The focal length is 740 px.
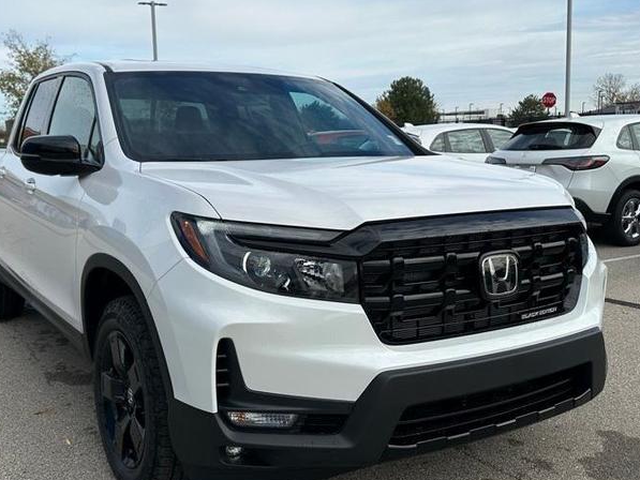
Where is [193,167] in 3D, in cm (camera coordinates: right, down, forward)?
(-53, -30, 308)

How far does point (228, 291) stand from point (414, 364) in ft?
2.15

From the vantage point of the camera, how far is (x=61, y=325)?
3.77 meters

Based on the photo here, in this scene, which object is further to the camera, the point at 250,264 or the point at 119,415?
the point at 119,415

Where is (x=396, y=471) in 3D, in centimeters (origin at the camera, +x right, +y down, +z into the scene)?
(33, 101, 326)

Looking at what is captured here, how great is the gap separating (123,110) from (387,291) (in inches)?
67.6

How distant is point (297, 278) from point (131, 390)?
95 cm

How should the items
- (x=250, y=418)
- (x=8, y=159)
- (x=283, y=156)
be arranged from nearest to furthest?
(x=250, y=418) < (x=283, y=156) < (x=8, y=159)

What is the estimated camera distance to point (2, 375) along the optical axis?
442 centimetres

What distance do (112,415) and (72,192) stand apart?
42.3 inches

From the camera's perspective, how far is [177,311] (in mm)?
2445

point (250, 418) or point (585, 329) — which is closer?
point (250, 418)

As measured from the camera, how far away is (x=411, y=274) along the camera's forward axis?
254 centimetres

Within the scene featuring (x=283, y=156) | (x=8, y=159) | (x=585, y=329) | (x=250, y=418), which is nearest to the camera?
(x=250, y=418)

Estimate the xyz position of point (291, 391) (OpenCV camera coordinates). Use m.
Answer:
(-0.09, 0.49, 2.39)

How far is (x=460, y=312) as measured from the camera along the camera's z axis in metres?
2.66

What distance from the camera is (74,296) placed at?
11.3ft

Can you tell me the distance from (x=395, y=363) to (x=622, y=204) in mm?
7392

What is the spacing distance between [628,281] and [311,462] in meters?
5.55

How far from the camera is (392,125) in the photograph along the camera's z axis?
14.0 feet

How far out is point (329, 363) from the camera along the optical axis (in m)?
2.39

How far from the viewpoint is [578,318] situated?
300 centimetres
